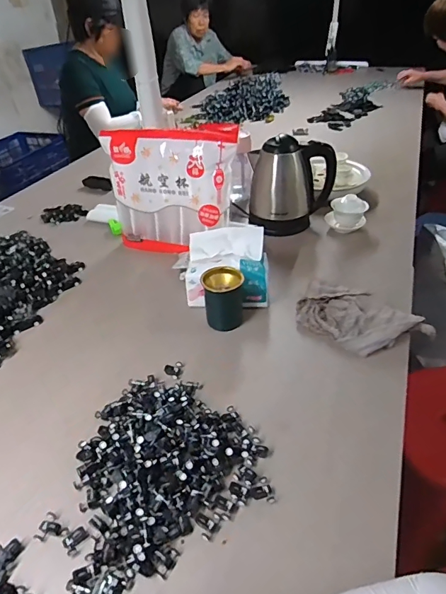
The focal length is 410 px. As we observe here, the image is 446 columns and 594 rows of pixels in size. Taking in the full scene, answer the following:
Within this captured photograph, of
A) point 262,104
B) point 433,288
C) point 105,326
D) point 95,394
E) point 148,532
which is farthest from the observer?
point 262,104

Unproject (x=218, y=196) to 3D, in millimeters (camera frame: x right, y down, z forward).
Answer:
(-10, -219, 899)

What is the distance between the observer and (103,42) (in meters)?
1.65

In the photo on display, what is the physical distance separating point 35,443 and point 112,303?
1.093 feet

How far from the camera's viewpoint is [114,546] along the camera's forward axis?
0.48 m

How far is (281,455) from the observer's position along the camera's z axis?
0.57 m

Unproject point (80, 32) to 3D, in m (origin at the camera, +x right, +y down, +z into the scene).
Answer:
(-0.570, -1.057, 1.653)

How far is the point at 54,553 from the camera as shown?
48.7 centimetres

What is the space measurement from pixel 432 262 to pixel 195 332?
0.77m

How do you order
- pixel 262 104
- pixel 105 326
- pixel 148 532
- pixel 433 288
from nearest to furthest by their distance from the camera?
pixel 148 532, pixel 105 326, pixel 433 288, pixel 262 104

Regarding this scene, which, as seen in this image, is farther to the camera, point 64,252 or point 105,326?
point 64,252

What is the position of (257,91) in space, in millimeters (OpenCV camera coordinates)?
(171, -1025, 2062)

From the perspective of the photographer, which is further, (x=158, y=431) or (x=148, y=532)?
(x=158, y=431)

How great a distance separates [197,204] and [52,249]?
0.40 meters

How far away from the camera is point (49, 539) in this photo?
499mm

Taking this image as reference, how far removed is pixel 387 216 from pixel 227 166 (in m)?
0.46

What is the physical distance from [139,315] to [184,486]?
1.263 ft

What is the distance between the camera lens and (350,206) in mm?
1013

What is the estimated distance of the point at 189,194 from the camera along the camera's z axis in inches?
35.70

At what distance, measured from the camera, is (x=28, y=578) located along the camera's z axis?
0.47 m

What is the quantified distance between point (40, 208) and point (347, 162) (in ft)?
3.04

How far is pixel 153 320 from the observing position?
2.658 feet

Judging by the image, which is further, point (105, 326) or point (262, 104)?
point (262, 104)
